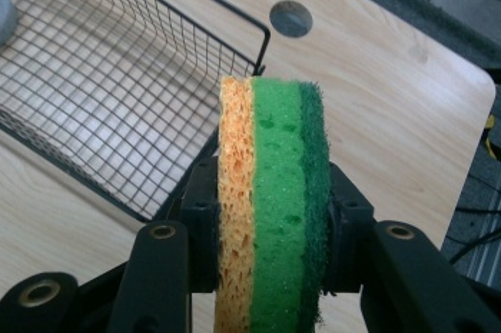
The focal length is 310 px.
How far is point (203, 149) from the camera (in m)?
0.288
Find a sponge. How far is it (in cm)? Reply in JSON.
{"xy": [274, 170], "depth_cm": 7.7}
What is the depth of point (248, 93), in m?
0.084
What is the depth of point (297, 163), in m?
0.077
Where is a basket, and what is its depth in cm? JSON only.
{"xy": [98, 86], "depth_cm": 29.1}
